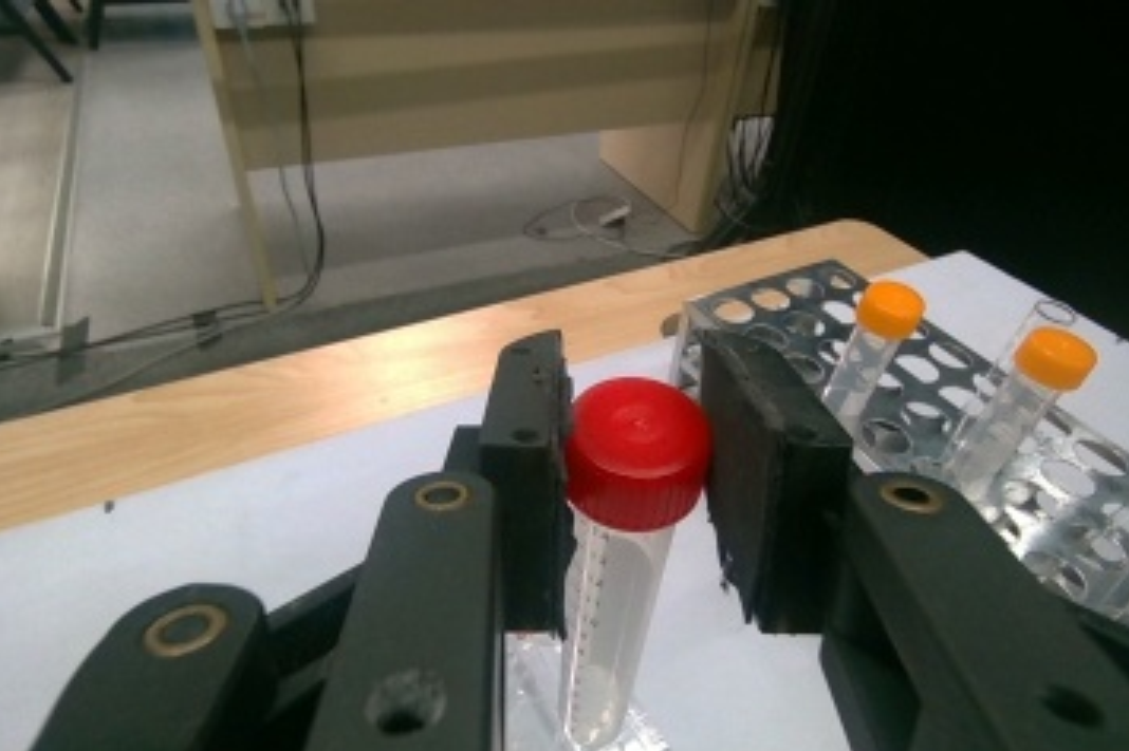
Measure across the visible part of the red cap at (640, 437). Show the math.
Physical size ≈ 2.1 cm
Endpoints: (623, 526), (652, 380)
Size in pixels = √((652 - 623)² + (526 - 380)²) = 149 px
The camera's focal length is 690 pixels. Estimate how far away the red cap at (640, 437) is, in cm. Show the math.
Depth = focal length · physical size / size in pixels = 690 · 2.1 / 149 = 9.7 cm
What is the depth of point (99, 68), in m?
2.790
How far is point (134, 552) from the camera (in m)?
0.289
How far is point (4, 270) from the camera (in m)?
1.637
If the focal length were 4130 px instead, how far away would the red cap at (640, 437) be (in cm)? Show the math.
Depth = focal length · physical size / size in pixels = 4130 · 2.1 / 149 = 58.2 cm
